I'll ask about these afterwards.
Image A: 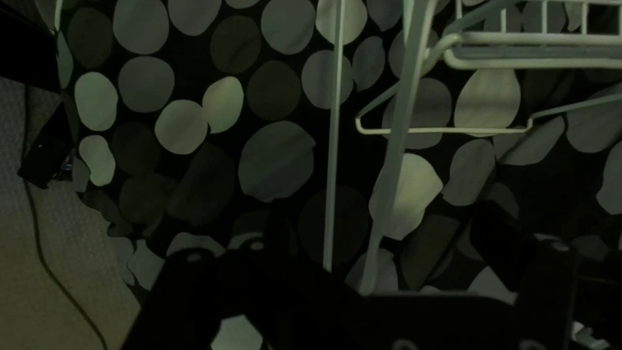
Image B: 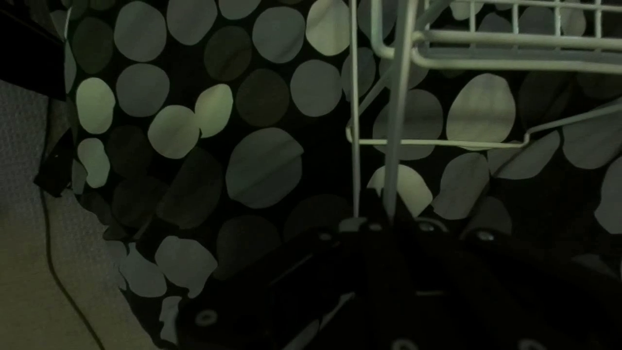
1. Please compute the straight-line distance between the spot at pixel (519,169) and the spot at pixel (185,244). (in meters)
0.358
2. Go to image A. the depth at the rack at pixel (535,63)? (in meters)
0.206
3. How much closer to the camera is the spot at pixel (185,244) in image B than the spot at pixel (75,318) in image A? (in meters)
0.698
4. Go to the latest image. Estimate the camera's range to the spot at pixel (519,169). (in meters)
0.372
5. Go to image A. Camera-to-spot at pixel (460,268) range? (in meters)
0.353
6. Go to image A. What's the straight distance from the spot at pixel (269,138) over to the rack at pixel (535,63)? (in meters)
0.224
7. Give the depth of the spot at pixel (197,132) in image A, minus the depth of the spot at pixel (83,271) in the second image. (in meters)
-0.721
